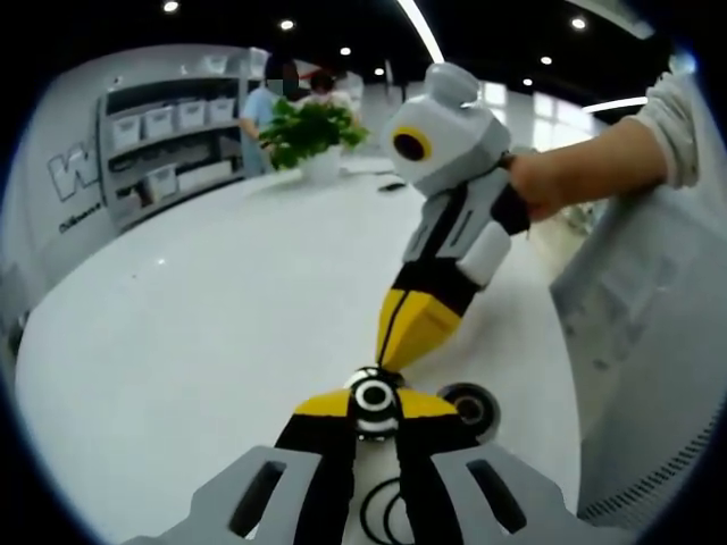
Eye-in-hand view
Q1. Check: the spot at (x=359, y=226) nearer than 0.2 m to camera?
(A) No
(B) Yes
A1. (A) No

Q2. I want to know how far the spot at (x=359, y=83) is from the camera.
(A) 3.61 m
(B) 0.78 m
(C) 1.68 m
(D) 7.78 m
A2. (A) 3.61 m

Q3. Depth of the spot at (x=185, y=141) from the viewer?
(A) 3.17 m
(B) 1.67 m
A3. (B) 1.67 m

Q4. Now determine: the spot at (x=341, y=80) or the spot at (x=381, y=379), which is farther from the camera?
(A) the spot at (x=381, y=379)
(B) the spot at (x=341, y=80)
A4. (B) the spot at (x=341, y=80)

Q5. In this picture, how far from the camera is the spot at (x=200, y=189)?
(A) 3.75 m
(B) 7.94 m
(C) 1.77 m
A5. (C) 1.77 m

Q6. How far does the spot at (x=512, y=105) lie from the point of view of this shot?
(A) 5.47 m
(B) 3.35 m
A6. (B) 3.35 m

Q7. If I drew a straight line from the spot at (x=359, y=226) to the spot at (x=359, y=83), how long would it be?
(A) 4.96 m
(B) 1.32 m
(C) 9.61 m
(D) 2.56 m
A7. (A) 4.96 m

